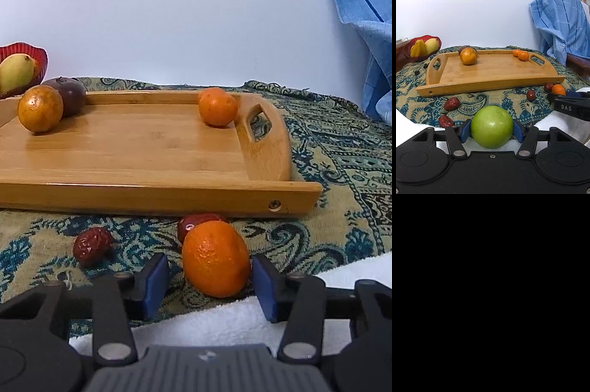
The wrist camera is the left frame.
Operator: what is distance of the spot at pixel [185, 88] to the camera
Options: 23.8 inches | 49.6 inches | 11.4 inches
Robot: 23.8 inches
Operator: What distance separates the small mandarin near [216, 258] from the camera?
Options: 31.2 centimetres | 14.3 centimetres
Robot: 14.3 centimetres
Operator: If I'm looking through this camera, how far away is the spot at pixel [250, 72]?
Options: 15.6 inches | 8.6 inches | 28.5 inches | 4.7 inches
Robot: 28.5 inches
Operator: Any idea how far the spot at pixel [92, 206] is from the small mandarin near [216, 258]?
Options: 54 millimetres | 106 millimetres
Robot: 106 millimetres
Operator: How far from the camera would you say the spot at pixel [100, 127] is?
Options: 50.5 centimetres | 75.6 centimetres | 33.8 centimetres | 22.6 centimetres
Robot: 33.8 centimetres
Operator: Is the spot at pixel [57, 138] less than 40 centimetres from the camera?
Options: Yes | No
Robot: Yes
